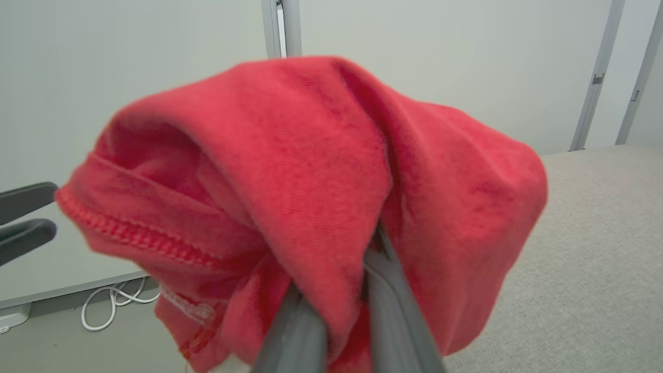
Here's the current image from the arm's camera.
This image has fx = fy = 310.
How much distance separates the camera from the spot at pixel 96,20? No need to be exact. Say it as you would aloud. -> fifty-nine centimetres
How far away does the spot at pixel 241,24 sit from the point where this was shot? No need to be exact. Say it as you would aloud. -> sixty-seven centimetres
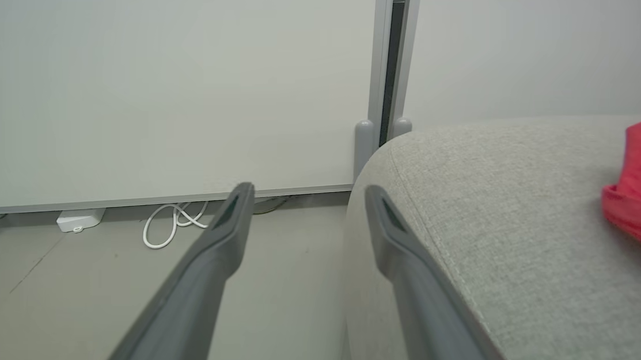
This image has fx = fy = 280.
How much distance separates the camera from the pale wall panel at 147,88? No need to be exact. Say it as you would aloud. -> fifty-two centimetres
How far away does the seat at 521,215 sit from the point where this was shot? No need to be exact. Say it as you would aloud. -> seventeen centimetres
